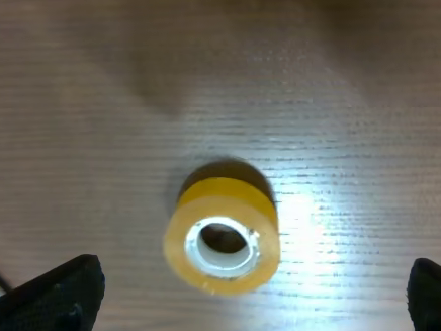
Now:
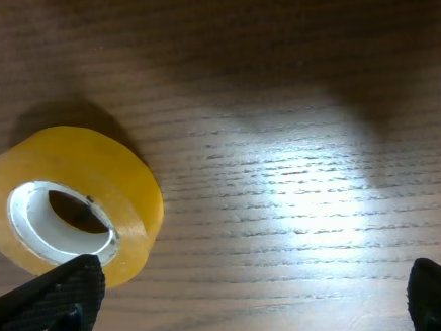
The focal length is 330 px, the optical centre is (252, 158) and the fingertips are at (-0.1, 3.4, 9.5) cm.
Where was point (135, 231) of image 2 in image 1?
[272, 247]
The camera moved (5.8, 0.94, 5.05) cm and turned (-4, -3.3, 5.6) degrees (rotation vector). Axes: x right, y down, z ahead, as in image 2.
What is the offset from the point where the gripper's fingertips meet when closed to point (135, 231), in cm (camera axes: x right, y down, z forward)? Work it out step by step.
Same point in image 1: (272, 247)
Lens distortion: small
With the camera's turn undone = (272, 247) rotated by (4, 3.3, -5.6) degrees = (298, 220)
Parallax in x = 298 - 135 = 163 px
Pixels from centre = 298 - 252 = 46 px
Depth = (focal length * move right - pixels from centre * move ahead) / parallax = (330 * 5.8 - 46 * 5.05) / 163 = (1914 - 232.3) / 163 = 1681.7 / 163 = 10.3 cm
Right of the camera = (x - centre x) * depth / focal length = (135 - 252) * 10.3 / 330 = -3.7 cm
Down from the camera = (y - centre y) * depth / focal length = (231 - 158) * 10.3 / 330 = 2.3 cm
Offset = (right, down, depth) - fingertips = (-3.7, 2.3, 10.3) - (-0.1, 3.4, 9.5) = (-3.6, -1.1, 0.8) cm
Between the fingers? maybe
